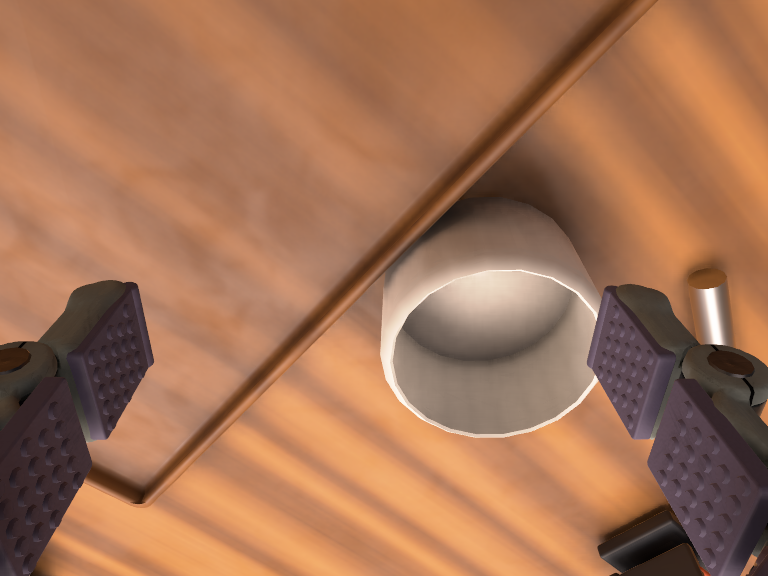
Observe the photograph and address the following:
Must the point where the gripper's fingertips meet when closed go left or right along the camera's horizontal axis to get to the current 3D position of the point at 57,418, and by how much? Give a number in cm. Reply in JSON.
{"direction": "left", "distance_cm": 5.3}

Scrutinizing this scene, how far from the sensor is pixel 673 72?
0.742 ft

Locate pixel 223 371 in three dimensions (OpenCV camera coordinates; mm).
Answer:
(-82, 43, 300)

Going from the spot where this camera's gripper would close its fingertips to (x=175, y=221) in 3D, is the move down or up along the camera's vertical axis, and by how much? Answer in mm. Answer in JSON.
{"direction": "up", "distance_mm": 37}

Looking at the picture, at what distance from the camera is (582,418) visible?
322 mm

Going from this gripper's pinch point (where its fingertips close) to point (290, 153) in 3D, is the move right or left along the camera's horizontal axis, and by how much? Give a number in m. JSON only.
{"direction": "left", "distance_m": 0.035}

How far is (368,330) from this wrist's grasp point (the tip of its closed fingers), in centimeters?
15.5

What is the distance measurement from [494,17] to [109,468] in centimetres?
31.7

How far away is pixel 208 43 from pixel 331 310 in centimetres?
11.8

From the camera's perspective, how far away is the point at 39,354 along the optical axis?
0.11m

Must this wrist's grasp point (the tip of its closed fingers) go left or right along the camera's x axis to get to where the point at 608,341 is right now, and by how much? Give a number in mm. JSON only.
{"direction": "right", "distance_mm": 53}

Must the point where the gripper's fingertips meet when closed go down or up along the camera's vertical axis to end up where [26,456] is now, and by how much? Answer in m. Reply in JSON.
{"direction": "down", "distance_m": 0.018}

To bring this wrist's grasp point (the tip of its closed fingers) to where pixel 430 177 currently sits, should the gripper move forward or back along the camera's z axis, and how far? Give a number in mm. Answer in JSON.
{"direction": "forward", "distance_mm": 97}

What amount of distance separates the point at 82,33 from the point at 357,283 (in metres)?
0.14

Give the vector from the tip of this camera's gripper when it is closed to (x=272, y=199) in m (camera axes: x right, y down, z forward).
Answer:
(-0.044, -0.045, 0.105)

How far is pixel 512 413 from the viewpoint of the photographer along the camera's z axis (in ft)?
0.86

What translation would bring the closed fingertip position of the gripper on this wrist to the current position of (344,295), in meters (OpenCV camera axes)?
(-0.015, -0.005, 0.119)

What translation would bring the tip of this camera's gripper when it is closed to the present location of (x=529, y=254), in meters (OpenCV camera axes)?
(0.055, -0.020, 0.072)

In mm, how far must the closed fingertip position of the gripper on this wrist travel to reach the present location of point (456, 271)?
79

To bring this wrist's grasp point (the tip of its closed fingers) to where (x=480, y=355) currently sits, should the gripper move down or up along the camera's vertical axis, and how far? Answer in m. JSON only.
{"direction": "down", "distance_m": 0.026}
